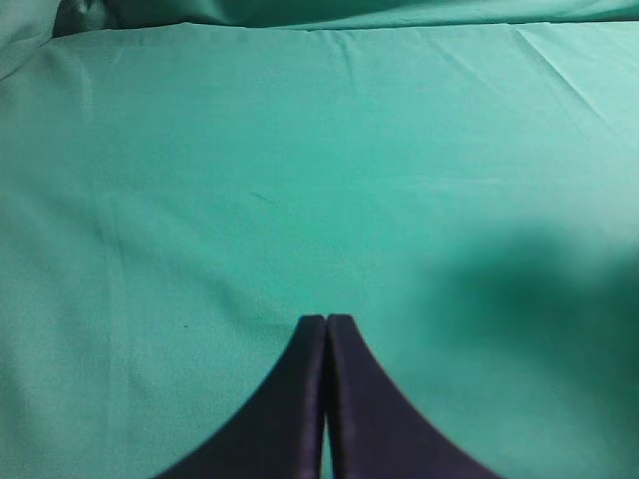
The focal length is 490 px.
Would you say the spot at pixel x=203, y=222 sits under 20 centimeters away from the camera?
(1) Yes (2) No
(2)
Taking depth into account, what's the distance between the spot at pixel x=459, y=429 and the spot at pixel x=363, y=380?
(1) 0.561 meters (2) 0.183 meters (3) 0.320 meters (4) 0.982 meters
(2)
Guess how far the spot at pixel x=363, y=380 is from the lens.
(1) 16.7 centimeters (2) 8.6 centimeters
(2)
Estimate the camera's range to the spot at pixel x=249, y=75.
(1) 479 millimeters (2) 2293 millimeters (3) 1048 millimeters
(1)
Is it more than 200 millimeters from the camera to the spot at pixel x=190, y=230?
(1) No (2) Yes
(2)
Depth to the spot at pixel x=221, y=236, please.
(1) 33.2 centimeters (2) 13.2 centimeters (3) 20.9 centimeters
(1)
